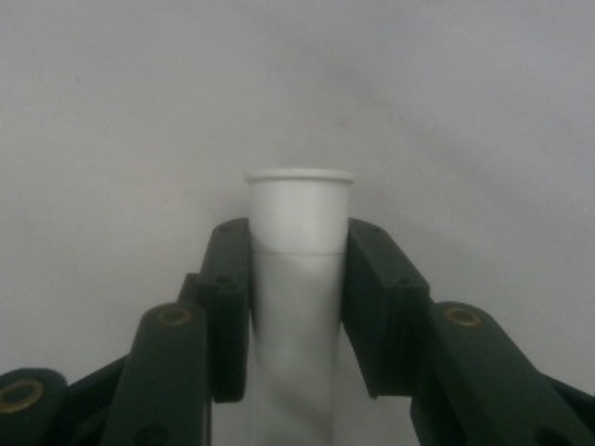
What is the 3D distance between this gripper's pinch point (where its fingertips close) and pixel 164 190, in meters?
0.05

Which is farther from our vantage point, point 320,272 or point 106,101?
point 106,101

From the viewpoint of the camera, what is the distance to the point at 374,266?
0.08m

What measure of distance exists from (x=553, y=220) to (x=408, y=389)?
8.8 cm

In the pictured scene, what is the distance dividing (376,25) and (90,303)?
0.13 metres

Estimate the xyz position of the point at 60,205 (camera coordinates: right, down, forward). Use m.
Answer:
(-0.079, -0.006, 0.127)

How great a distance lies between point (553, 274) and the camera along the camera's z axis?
0.13m

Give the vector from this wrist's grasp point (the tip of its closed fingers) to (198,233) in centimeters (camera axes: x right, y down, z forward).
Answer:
(-3.0, -0.3, 1.5)

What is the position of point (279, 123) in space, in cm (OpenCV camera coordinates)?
(-0.6, -3.3, 13.5)

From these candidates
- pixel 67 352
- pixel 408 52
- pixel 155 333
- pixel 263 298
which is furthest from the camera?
pixel 408 52

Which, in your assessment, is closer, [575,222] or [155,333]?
[155,333]

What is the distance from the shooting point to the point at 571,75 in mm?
141

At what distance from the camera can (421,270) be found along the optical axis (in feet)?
0.42

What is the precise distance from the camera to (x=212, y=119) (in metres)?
0.13

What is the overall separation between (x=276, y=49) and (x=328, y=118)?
1.21 inches

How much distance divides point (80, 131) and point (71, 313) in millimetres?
61

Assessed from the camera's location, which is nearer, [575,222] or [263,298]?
[263,298]

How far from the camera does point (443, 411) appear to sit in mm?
63

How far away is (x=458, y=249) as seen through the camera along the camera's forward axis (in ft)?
0.43

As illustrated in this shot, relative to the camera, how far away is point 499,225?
131 millimetres

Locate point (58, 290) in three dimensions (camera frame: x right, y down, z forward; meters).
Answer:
(-0.077, 0.022, 0.123)

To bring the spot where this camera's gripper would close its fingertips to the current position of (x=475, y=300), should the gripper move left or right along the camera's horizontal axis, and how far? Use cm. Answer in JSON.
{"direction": "right", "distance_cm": 5.5}

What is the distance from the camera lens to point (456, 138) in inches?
5.35

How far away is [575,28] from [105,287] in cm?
17.7

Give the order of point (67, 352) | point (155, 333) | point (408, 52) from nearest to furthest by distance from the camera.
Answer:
point (155, 333) → point (67, 352) → point (408, 52)

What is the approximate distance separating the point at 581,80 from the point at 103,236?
6.46 inches

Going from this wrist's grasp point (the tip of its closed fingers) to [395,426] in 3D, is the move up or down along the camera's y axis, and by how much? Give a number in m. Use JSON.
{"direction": "down", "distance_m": 0.053}
